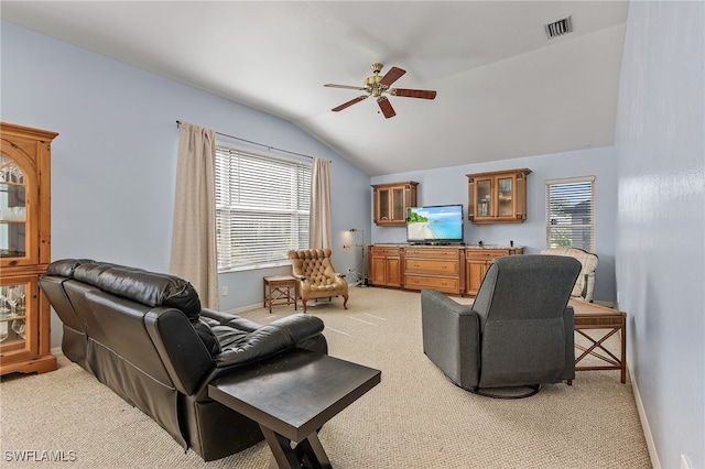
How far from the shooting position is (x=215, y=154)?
420 centimetres

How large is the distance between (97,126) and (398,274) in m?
4.91

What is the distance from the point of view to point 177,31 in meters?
2.89

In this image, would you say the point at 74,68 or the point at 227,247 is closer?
the point at 74,68

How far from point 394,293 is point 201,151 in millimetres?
3911

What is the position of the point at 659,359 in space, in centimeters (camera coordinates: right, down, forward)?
(141, 58, 144)

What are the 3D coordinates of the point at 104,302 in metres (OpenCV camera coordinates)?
(-1.23, 0.34, 1.55)

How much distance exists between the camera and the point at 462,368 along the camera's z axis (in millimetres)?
2162

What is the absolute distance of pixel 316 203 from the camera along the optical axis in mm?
5566

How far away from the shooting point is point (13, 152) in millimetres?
2361

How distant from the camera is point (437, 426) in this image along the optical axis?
184 cm

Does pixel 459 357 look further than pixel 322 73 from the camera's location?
No

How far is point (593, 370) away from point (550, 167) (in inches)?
143

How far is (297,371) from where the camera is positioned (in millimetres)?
1331

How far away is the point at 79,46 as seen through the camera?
308 centimetres

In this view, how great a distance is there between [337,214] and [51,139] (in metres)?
4.24

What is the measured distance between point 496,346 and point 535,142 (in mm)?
3977

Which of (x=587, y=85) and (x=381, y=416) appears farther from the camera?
(x=587, y=85)

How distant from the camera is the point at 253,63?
3441 millimetres

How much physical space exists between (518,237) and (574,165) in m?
1.37

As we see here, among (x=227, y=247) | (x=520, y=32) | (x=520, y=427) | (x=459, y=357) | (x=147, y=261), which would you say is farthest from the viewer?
(x=227, y=247)

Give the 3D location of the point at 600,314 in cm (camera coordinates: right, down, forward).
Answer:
(183, 59, 231)

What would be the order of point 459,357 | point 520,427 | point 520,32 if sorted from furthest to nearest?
1. point 520,32
2. point 459,357
3. point 520,427
